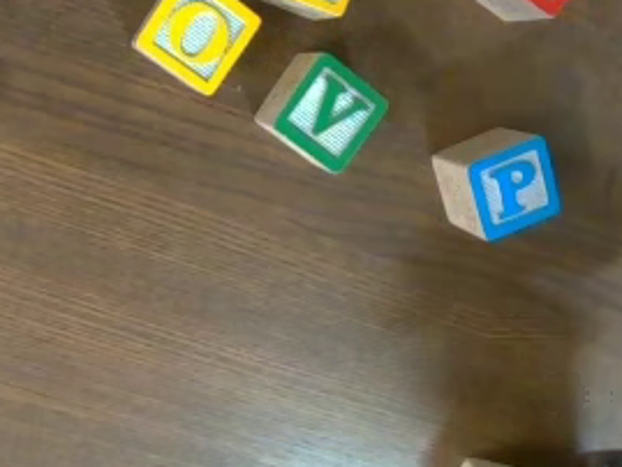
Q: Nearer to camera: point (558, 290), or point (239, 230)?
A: Point (239, 230)
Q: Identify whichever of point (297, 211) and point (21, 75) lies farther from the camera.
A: Point (297, 211)
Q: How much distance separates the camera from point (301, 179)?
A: About 29.2 centimeters
